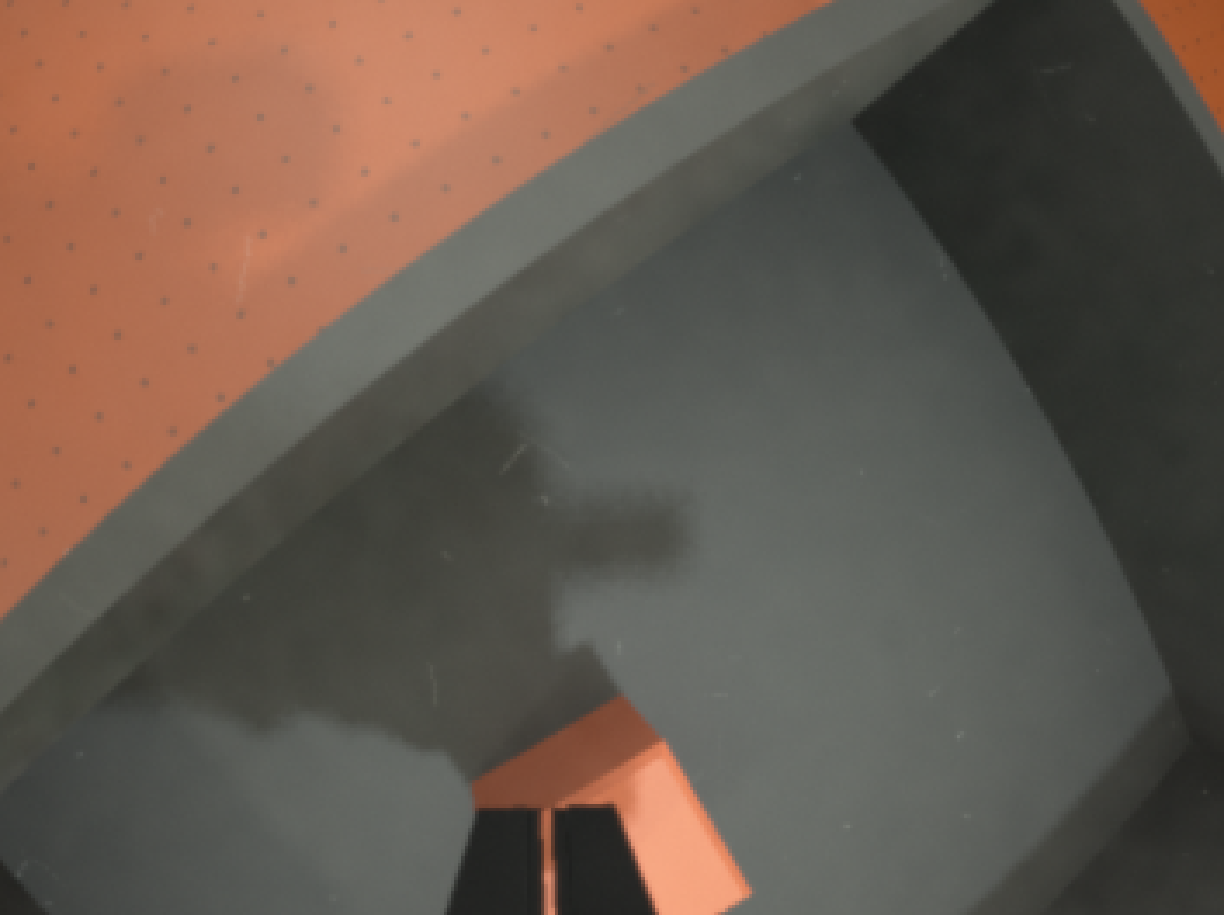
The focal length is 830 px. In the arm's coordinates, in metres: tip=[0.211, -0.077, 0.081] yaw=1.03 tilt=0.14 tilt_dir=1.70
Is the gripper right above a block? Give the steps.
Block: pixel (650, 805)
Spot straight below the gripper: (539, 835)
Error right in the image ≈ 0.015 m
Error up in the image ≈ 0.003 m
Image right, in the arm's axes = (cos(yaw), sin(yaw)) = (cos(1.03), sin(1.03)) = (0.515, 0.857)
Image up, in the arm's axes = (-sin(yaw), cos(yaw)) = (-0.857, 0.515)
Move = error right × image right + error up × image up = 0.015 × (0.515, 0.857) + 0.003 × (-0.857, 0.515) = (0.005, 0.014) m
Goal = tip + move = (0.211, -0.077) + (0.005, 0.014) = (0.216, -0.063) m
Length of the move = √(0.005² + 0.014²) = 0.015 m
Lined up (within 0.02 m)? 0.015 < 0.02, so yes
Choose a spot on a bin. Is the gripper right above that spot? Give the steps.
Bin: pixel (736, 504)
Spot straight below the gripper: (539, 835)
Error right in the image ≈ 0.038 m
Error up in the image ≈ 0.044 m
Image right, in the arm's axes = (cos(yaw), sin(yaw)) = (cos(1.03), sin(1.03)) = (0.515, 0.857)
Image up, in the arm's axes = (-sin(yaw), cos(yaw)) = (-0.857, 0.515)
Move = error right × image right + error up × image up = 0.038 × (0.515, 0.857) + 0.044 × (-0.857, 0.515) = (-0.018, 0.055) m
Goal = tip + move = (0.211, -0.077) + (-0.018, 0.055) = (0.193, -0.022) m
Length of the move = √((-0.018)² + 0.055²) = 0.058 m
Lined up (within 0.02 m)? 0.058 ≥ 0.02, so no
